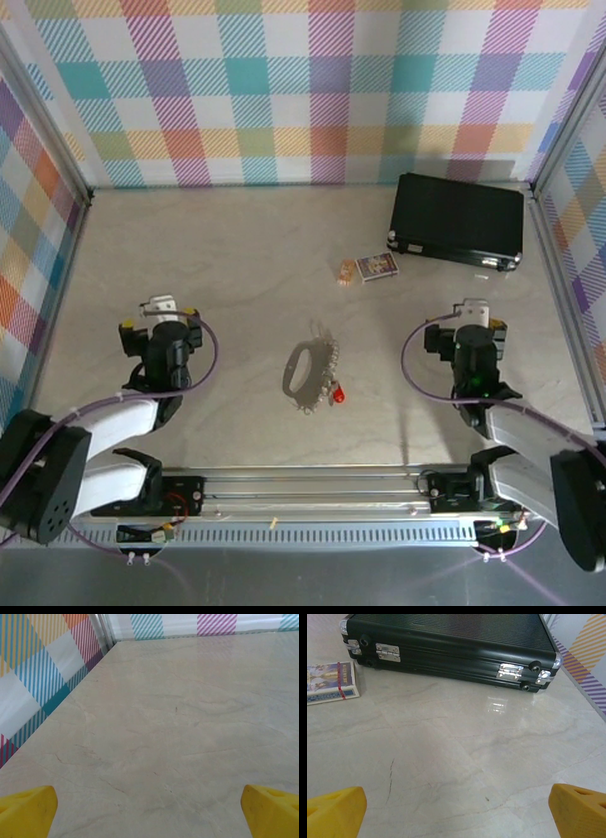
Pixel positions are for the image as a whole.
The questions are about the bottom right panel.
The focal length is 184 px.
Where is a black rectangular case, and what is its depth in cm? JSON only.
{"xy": [447, 642], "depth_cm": 23.7}
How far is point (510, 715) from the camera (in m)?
0.252
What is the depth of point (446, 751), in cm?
20.4
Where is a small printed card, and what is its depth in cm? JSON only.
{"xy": [330, 684], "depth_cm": 22.5}
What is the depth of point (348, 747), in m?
0.194
